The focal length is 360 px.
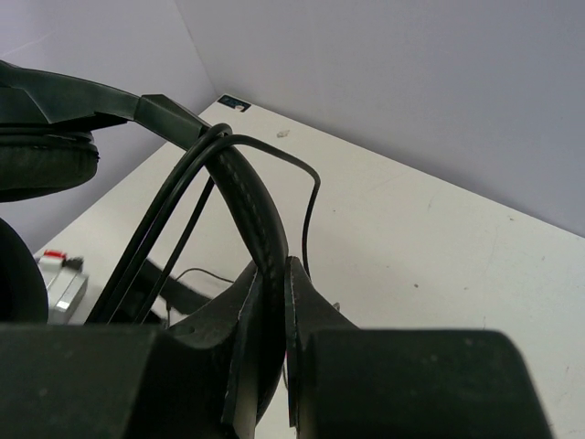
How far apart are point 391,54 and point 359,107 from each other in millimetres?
146

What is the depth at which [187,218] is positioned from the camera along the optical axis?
2.497ft

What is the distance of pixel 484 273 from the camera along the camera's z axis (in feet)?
1.84

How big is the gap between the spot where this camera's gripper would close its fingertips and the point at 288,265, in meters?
0.02

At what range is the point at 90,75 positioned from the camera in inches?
29.77

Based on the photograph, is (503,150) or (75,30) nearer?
(503,150)

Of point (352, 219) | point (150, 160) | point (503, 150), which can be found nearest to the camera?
point (503, 150)

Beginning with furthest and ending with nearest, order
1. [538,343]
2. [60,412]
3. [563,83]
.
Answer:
[538,343] → [563,83] → [60,412]

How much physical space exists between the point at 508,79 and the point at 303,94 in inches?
16.86

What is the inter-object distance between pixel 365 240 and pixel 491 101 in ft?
0.95

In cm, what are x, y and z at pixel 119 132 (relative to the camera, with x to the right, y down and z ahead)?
(-41.9, -22.4, 85.9)

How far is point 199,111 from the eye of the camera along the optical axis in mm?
1005

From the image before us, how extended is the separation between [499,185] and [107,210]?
2.688 ft

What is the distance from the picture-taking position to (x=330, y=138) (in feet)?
2.65

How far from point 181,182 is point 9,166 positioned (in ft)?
0.19

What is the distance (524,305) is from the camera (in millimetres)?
523

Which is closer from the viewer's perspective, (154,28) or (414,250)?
(414,250)

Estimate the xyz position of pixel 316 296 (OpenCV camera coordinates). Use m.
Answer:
(0.007, 0.021, 0.107)

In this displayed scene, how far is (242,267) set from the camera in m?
0.66

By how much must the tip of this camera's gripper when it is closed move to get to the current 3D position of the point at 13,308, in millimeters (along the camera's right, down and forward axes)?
(-115, 20, 5)

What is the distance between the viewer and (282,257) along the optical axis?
121mm

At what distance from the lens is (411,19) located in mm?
508

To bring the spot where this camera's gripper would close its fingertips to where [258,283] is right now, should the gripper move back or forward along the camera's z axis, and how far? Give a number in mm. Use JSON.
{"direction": "back", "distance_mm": 31}

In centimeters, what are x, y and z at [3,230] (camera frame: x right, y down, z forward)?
(-13.3, 0.3, 16.3)

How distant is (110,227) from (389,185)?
2.007 ft

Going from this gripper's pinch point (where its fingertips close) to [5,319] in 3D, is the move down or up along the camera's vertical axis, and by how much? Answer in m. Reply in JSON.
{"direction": "down", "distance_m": 0.024}

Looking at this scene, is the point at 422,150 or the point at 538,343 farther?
the point at 422,150
